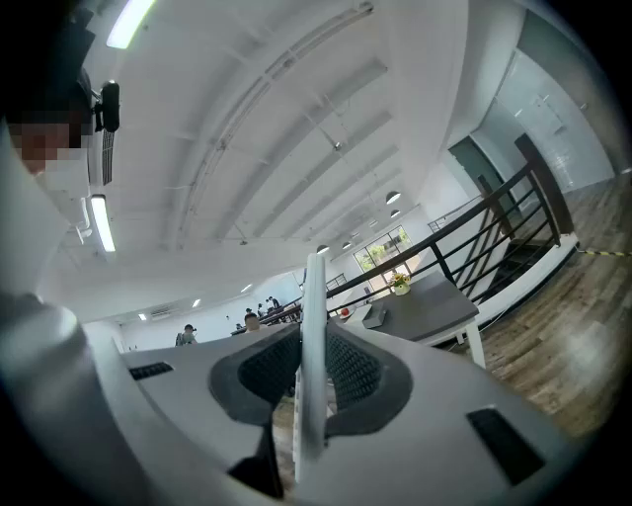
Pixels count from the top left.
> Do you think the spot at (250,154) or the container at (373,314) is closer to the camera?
The container at (373,314)
